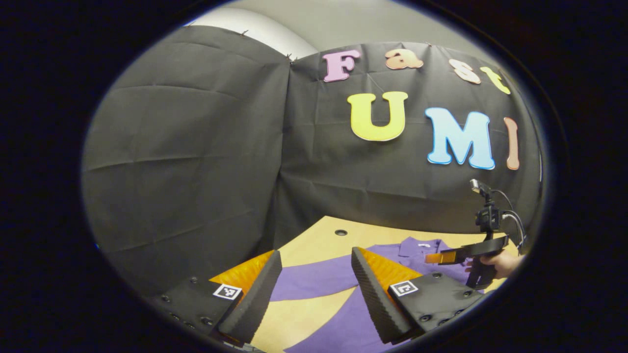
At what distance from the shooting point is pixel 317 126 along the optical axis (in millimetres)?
627

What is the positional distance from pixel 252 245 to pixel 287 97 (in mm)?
877

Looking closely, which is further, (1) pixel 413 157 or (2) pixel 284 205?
(2) pixel 284 205

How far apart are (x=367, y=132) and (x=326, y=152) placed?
0.606 feet

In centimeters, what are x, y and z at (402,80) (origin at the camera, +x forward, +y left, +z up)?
(40.3, -32.7, 42.0)

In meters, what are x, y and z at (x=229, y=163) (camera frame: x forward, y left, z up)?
(0.551, 0.334, 0.072)

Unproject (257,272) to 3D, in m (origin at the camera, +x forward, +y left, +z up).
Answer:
(0.085, 0.039, -0.073)

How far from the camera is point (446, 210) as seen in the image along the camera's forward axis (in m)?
0.379

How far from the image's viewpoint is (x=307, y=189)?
0.669 meters

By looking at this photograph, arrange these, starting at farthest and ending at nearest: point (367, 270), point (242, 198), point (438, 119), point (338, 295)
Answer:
point (242, 198)
point (438, 119)
point (338, 295)
point (367, 270)

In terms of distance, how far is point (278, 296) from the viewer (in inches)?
7.76

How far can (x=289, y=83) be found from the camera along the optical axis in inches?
26.68

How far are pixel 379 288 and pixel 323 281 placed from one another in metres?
0.233

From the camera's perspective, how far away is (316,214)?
2.168ft

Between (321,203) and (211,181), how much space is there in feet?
1.485

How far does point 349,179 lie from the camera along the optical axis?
1.863ft

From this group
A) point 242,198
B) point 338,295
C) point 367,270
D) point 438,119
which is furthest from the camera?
point 242,198

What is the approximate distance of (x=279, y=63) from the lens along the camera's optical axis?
59.9cm

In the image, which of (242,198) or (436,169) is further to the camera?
(242,198)

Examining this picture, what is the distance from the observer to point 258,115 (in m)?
0.613

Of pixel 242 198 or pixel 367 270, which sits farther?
pixel 242 198

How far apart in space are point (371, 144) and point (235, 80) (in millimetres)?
613

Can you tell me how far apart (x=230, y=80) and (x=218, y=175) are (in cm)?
43.8
